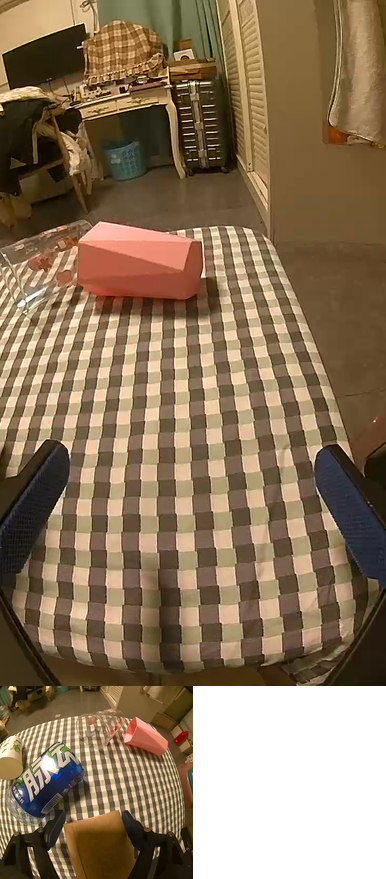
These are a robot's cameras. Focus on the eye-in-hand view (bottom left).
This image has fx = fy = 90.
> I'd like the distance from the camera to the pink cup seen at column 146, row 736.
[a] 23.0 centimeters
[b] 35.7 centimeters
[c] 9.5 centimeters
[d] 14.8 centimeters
[d]
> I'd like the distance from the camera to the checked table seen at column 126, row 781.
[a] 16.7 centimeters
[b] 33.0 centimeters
[a]
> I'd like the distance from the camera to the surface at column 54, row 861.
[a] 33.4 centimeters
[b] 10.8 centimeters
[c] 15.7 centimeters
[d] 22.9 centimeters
[b]
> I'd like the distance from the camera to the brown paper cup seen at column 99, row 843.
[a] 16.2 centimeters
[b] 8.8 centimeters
[b]
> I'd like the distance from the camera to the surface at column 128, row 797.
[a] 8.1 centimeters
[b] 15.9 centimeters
[b]
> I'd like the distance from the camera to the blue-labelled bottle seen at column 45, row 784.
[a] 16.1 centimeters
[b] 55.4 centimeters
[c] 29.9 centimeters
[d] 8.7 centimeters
[d]
